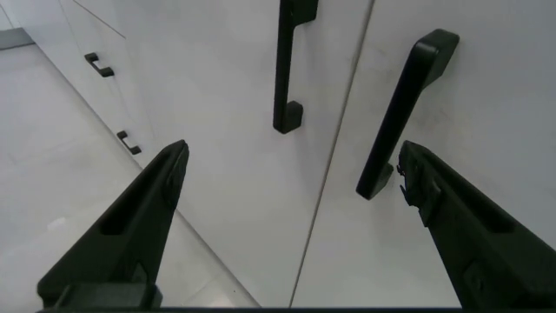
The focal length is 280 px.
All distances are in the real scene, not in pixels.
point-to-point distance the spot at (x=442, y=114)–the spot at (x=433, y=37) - 3.9 centimetres
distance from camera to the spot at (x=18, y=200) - 82.6 centimetres
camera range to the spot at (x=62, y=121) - 109.1 centimetres
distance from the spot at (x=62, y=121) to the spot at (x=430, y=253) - 131.5 centimetres
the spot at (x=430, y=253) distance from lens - 17.0 centimetres
